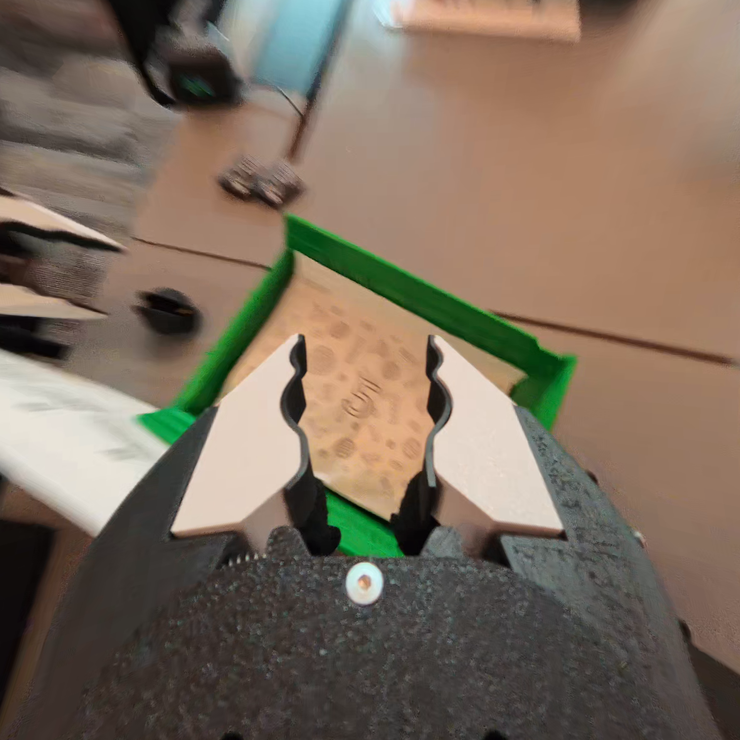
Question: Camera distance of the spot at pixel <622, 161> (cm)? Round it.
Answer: It's roughly 40 cm from the lens.

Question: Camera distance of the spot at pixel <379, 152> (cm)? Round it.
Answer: It's roughly 41 cm from the lens.

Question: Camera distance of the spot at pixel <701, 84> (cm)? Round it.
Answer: It's roughly 43 cm from the lens.

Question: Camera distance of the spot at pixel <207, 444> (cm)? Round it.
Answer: It's roughly 8 cm from the lens.

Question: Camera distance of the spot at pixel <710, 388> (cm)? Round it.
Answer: It's roughly 34 cm from the lens.

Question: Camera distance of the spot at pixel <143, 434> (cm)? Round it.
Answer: It's roughly 22 cm from the lens.

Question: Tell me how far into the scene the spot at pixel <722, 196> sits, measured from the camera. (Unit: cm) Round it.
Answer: Roughly 39 cm.

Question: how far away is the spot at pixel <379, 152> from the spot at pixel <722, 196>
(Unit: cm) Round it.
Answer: About 44 cm.

